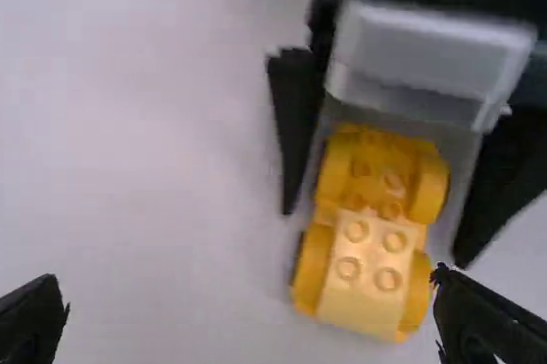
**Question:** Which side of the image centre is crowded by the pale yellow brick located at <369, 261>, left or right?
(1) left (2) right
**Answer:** (2)

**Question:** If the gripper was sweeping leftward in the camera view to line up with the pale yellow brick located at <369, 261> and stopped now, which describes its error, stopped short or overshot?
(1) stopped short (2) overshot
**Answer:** (2)

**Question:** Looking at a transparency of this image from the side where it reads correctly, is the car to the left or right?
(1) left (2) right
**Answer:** (2)

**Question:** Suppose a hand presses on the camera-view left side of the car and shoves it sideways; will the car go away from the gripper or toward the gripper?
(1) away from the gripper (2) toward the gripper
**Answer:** (1)

